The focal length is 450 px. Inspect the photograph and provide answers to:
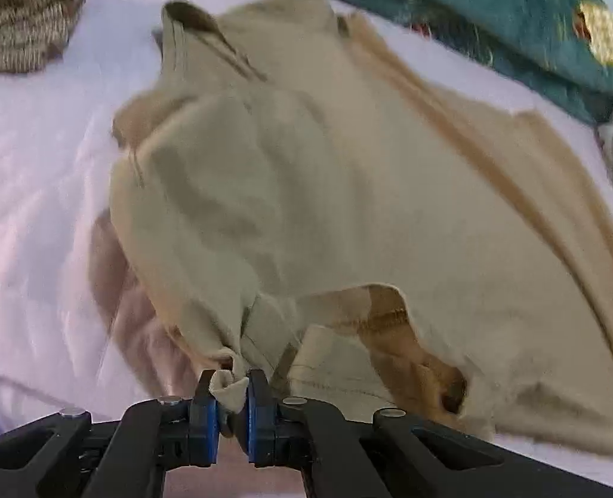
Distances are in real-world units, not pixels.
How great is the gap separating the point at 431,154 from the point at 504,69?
0.588m

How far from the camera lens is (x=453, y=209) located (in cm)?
34.6

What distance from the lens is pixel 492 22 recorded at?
28.41 inches

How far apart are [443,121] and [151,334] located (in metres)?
0.354

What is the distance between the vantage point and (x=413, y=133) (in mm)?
401

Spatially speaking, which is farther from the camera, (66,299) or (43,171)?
(43,171)

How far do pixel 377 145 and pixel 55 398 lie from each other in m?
0.293

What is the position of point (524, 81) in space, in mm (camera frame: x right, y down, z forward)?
(470, -353, 822)

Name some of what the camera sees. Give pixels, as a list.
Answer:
- tan shirt (305,194)

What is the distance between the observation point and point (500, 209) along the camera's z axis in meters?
0.380

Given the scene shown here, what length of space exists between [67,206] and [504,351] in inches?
10.68

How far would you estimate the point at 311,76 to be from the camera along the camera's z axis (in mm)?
398

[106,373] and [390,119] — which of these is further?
[390,119]

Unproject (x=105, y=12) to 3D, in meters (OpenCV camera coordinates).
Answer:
(-0.206, -0.260, 0.400)

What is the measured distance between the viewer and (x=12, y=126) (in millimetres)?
239

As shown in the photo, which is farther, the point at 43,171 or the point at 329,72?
the point at 329,72

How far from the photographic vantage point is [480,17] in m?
0.716

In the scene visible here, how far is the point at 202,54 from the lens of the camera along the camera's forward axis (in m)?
0.358
